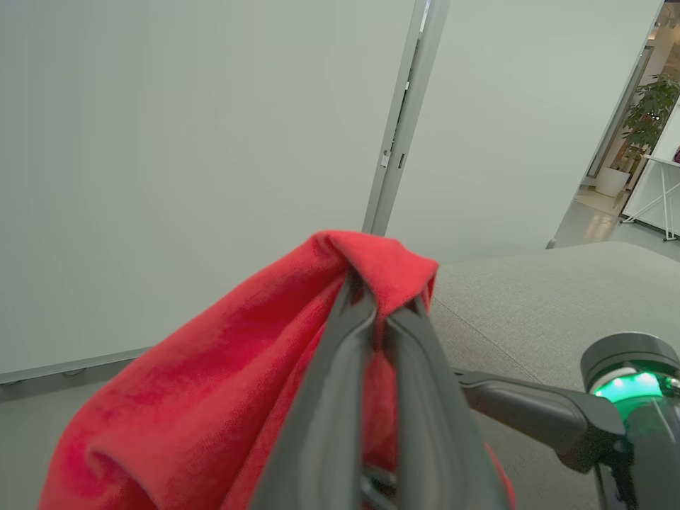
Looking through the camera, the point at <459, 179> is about 0.916 m away.
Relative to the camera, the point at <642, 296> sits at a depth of 0.639 m.
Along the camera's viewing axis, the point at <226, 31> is 0.497 m out.
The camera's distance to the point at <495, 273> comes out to 0.628 m.
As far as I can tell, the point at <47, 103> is 0.444 m from the camera.
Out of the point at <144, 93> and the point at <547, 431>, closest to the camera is the point at <547, 431>.
